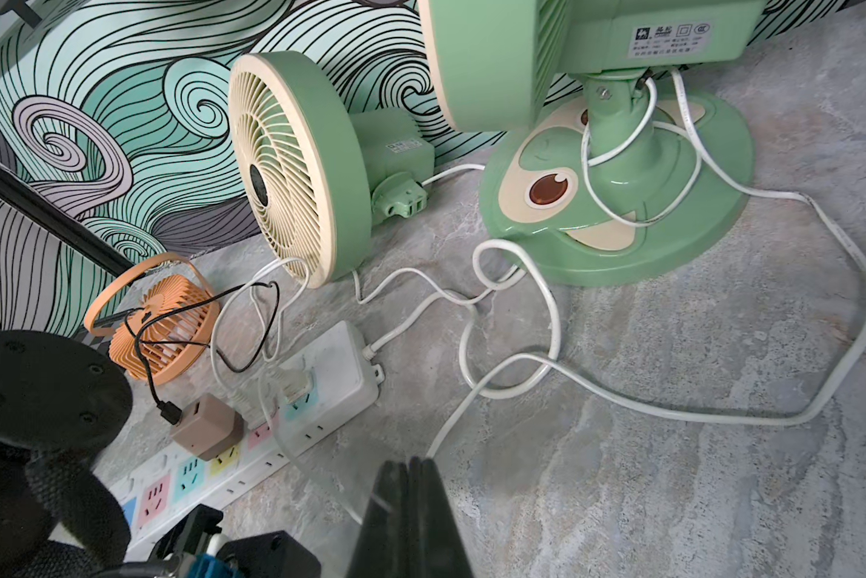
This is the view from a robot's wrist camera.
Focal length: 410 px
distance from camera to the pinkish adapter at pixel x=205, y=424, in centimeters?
Close to 35 centimeters.
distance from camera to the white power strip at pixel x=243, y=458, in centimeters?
Close to 36 centimeters.
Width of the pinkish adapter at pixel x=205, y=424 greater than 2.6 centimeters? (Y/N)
Y
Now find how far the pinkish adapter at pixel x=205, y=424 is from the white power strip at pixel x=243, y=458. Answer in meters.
Just about 0.04 meters.
